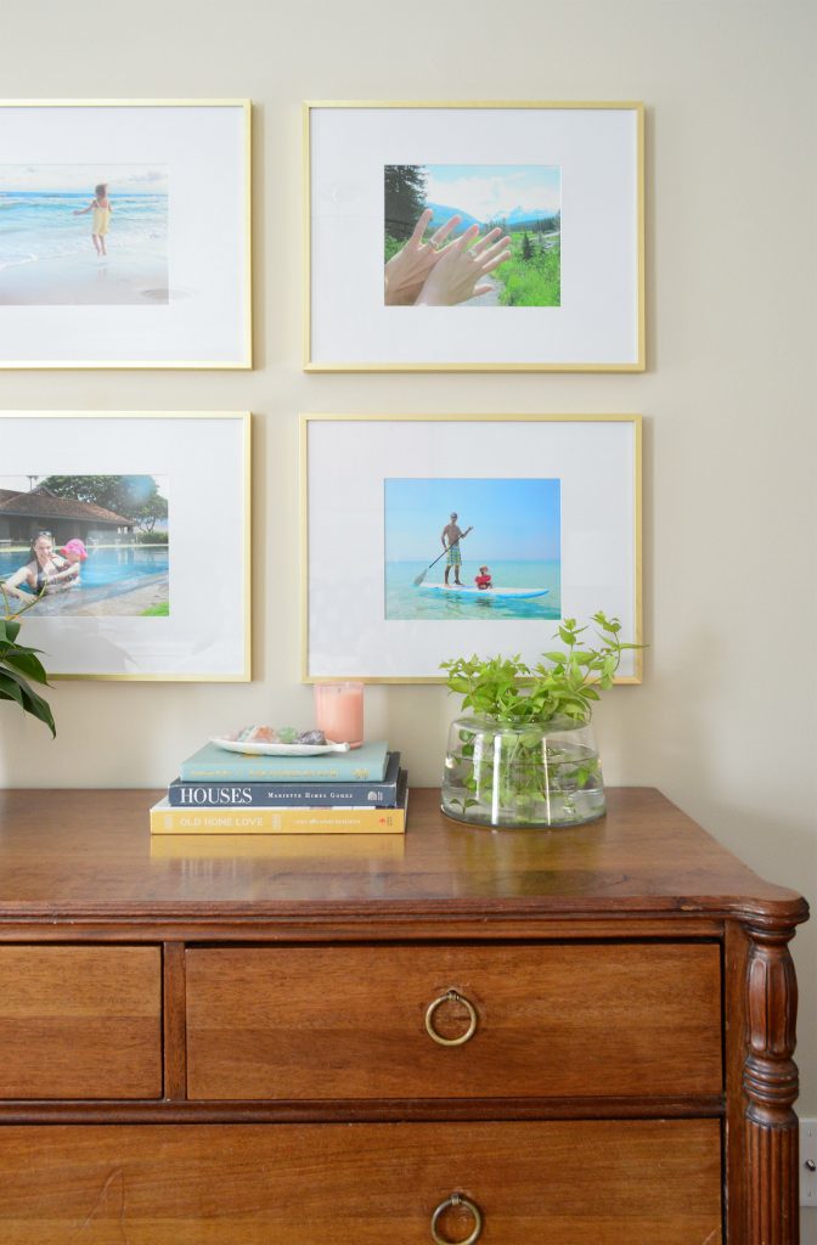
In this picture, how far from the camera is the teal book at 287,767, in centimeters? I'd say 134.5 cm.
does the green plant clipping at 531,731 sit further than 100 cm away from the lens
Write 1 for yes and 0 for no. 1
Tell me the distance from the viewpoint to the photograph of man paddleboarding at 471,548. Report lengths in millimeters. Its depth is about 1549 mm.
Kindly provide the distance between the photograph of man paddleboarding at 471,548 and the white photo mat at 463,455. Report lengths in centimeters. Best guess: 12.8 cm.
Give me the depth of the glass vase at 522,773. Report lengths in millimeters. 1350 mm or so.
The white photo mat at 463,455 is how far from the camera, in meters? Close to 1.542 m.
